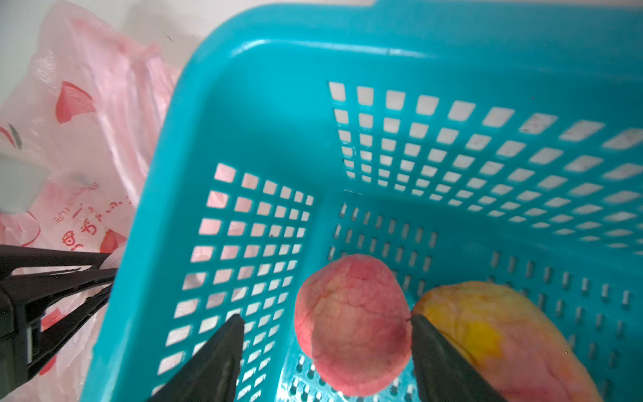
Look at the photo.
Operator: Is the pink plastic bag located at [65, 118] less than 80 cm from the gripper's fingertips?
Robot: yes
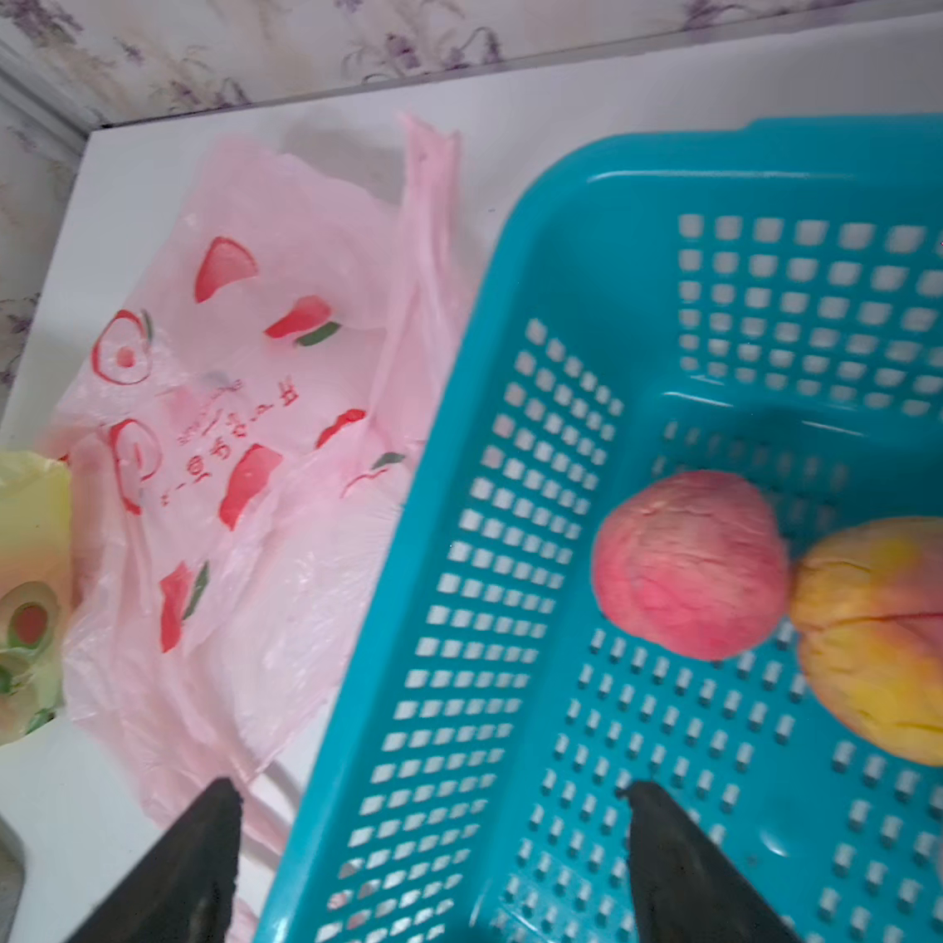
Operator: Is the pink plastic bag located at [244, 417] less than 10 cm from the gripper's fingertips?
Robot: no
